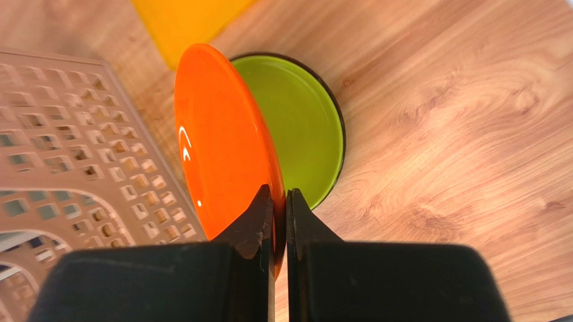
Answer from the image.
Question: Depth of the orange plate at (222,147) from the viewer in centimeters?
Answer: 18.6 cm

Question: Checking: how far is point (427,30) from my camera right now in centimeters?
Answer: 22.5 cm

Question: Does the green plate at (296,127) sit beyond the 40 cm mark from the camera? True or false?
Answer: false

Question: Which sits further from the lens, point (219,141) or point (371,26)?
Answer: point (371,26)

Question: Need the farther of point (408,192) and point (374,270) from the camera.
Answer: point (408,192)

